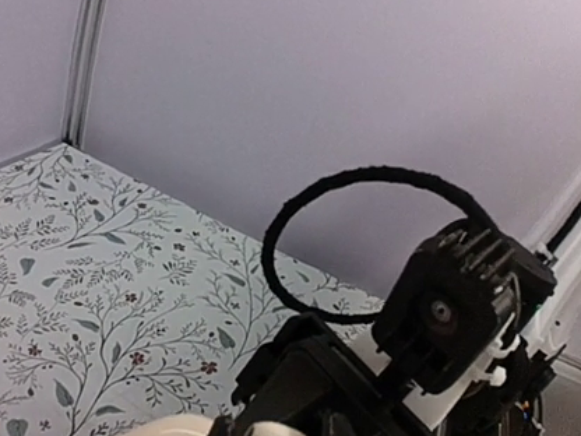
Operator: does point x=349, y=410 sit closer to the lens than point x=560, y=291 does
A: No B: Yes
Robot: B
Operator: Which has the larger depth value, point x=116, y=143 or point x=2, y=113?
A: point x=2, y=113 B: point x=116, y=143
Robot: B
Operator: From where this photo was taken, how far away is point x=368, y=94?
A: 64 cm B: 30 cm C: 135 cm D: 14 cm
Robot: A
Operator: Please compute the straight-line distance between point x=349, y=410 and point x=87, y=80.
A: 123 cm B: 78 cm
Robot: B
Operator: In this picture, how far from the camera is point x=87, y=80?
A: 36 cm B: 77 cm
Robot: B
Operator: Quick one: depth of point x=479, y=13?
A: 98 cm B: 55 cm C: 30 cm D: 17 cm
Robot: B
